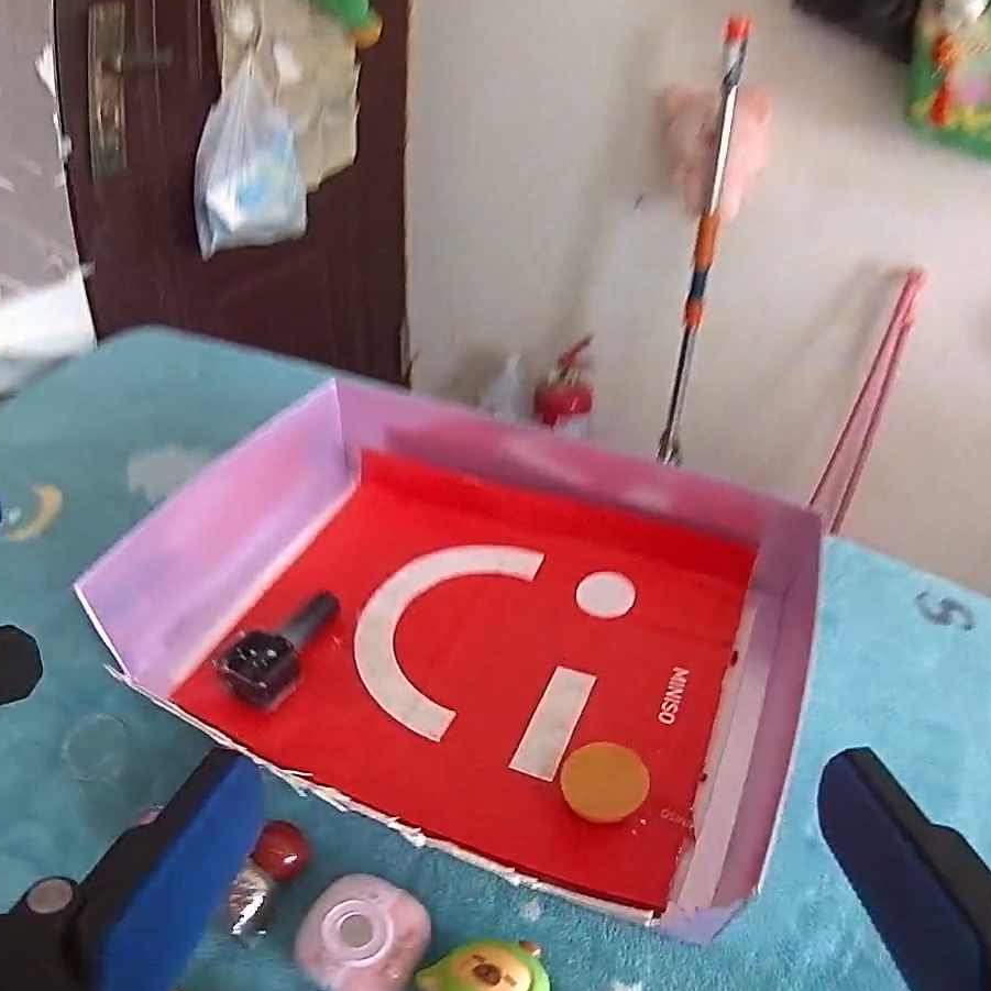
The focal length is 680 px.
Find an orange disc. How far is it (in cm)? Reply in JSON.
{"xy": [606, 783], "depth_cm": 27.0}
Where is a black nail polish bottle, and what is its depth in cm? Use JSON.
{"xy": [271, 657], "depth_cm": 30.3}
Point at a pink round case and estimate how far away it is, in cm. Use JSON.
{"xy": [362, 943], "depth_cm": 20.9}
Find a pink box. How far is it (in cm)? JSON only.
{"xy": [208, 544], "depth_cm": 34.6}
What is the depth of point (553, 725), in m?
0.311
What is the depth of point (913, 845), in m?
0.075
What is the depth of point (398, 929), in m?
0.215
